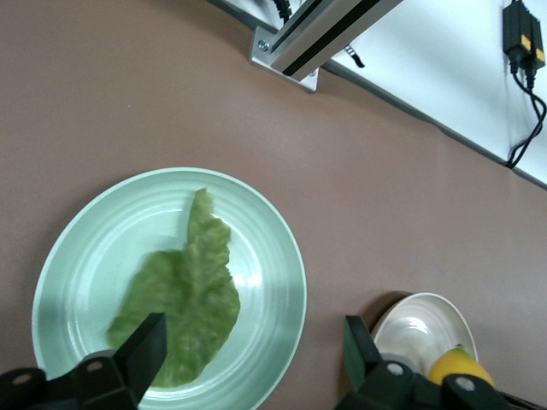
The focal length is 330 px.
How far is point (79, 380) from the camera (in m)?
0.103
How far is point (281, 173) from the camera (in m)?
0.330
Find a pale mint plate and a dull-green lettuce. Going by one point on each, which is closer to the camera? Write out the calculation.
Pale mint plate: pixel (273, 248), depth ≈ 29.3 cm
Dull-green lettuce: pixel (185, 295), depth ≈ 25.1 cm
Depths: 25.1 < 29.3
Closer: dull-green lettuce
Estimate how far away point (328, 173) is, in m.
0.361
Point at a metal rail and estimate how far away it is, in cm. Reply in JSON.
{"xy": [316, 35], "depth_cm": 28.1}
